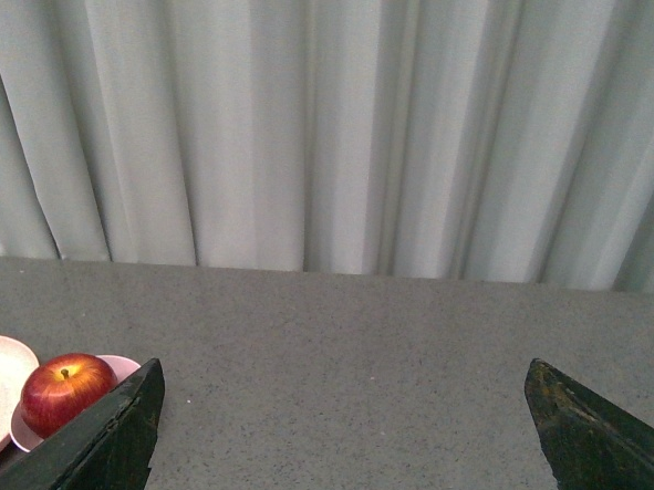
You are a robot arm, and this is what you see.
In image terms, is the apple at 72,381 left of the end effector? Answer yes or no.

yes

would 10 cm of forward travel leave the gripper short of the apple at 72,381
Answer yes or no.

yes

